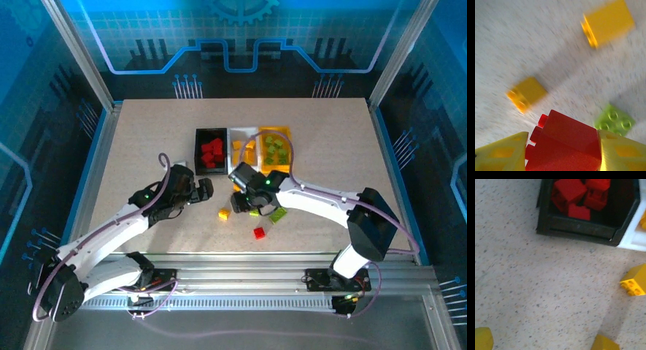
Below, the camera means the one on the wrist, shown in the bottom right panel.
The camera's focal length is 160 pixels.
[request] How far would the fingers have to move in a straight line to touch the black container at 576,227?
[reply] 0.153 m
